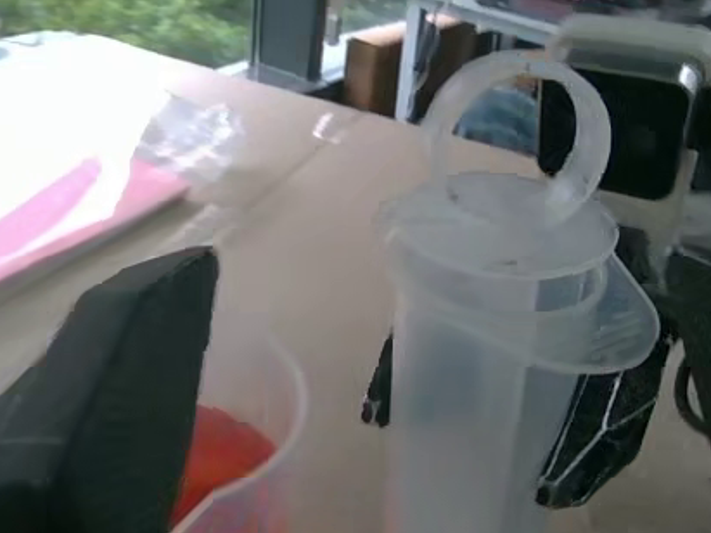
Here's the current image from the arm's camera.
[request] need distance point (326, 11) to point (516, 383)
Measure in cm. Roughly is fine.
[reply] Around 110 cm.
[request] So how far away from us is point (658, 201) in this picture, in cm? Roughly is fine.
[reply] Somewhere near 22 cm.
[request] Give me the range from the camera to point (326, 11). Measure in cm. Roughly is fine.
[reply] It's 114 cm away.
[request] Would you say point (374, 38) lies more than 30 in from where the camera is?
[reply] Yes
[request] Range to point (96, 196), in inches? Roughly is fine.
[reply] Close to 19 in.
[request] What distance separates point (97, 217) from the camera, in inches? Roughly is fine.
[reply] Looks like 18 in.
